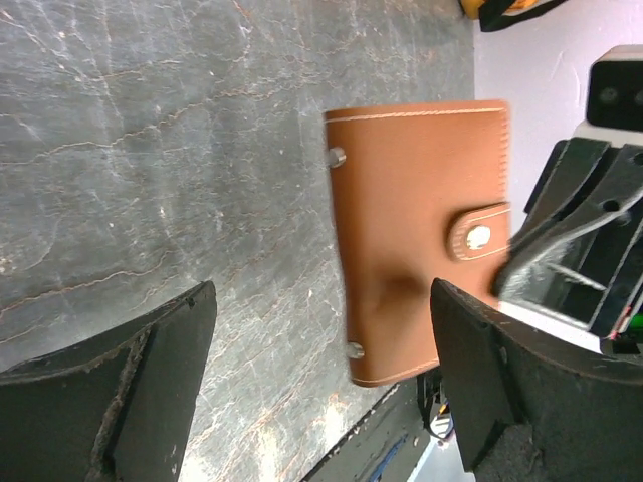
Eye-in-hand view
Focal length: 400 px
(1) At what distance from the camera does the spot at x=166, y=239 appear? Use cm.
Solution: Depth: 17.5 cm.
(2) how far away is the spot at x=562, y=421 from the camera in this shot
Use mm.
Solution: The depth is 67 mm.
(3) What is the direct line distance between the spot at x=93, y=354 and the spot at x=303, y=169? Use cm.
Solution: Close to 19.9 cm.
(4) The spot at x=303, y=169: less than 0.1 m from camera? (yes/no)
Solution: no
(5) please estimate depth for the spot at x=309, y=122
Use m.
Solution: The depth is 0.269 m.
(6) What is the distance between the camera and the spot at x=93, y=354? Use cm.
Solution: About 8.1 cm from the camera.
